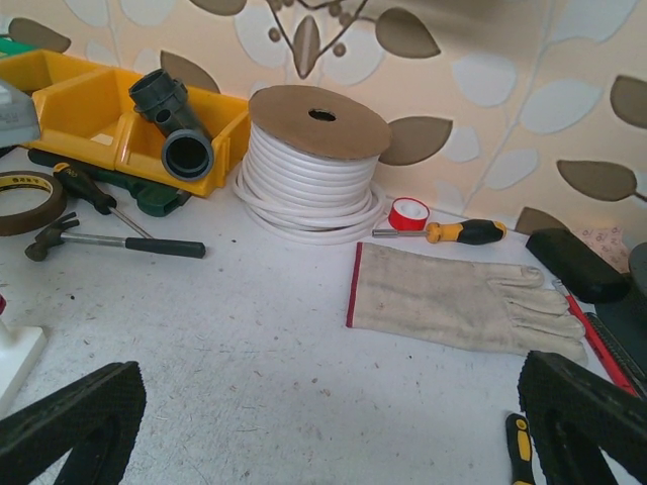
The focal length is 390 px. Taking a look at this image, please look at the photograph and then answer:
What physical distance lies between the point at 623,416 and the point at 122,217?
469 millimetres

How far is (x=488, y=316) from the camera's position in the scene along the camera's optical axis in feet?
1.29

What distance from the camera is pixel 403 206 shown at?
0.53 m

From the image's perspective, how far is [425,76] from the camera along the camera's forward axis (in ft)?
1.63

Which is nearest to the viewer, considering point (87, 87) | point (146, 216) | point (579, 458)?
point (579, 458)

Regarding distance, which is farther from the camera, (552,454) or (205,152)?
(205,152)

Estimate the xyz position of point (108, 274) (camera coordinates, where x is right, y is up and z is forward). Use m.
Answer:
(-0.210, -0.033, 0.386)

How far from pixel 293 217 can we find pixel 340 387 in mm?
200

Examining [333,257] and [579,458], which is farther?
[333,257]

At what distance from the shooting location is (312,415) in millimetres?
311

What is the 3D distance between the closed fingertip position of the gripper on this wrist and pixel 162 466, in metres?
0.24

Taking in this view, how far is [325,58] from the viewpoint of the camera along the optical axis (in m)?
0.51

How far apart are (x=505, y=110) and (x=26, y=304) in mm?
568

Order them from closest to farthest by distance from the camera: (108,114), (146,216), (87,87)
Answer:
(146,216) → (87,87) → (108,114)

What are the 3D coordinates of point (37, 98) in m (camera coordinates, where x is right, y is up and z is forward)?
(-0.350, 0.176, 0.480)

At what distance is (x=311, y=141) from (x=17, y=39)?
530mm

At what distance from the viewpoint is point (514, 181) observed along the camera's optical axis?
55.1cm

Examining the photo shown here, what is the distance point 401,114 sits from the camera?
53.2 centimetres

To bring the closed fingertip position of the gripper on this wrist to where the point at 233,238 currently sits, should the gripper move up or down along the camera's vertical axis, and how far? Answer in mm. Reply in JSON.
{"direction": "up", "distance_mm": 35}

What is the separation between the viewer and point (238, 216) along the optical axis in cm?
48.8

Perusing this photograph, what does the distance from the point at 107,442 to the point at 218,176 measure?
44.9 cm

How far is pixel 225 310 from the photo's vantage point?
0.38m

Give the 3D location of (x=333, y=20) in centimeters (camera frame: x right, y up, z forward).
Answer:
(1.6, 27.4, 48.5)

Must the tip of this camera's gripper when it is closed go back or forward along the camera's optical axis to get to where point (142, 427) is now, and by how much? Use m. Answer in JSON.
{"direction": "forward", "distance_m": 0.187}

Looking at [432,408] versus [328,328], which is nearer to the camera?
[432,408]

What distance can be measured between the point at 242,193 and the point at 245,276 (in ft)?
0.37

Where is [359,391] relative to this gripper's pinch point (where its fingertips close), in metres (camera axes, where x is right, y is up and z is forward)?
(0.032, -0.095, 0.238)
